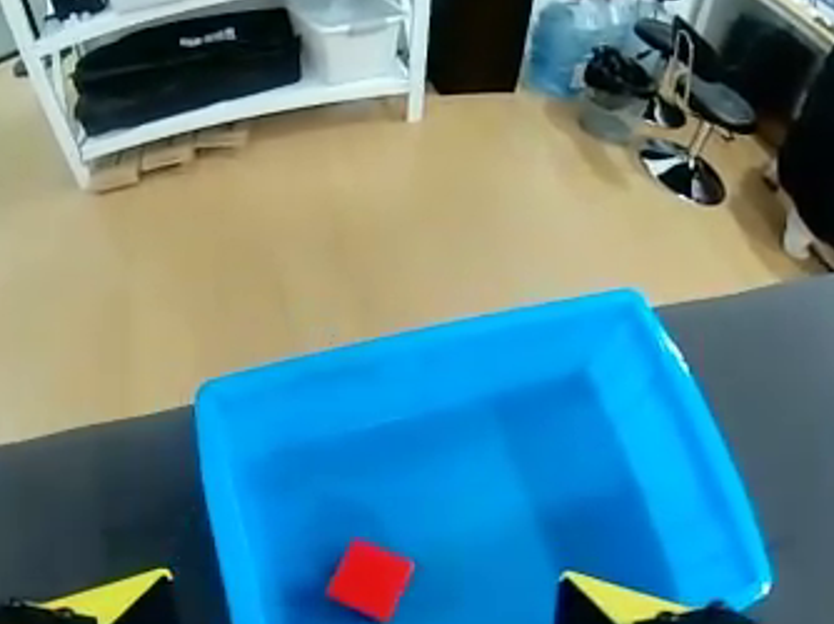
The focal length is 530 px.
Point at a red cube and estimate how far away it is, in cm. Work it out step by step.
Position in the image: (370, 577)
Edges: (338, 564), (401, 596)
Size in pixels = √((401 − 338)² + (596 − 564)²) = 71 px
True size ≈ 3.0 cm
Depth = focal length × true size / size in pixels = 530 × 3.0 / 71 = 22.4 cm
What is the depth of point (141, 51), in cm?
124.1
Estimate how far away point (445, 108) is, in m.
1.608
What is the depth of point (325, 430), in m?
0.264
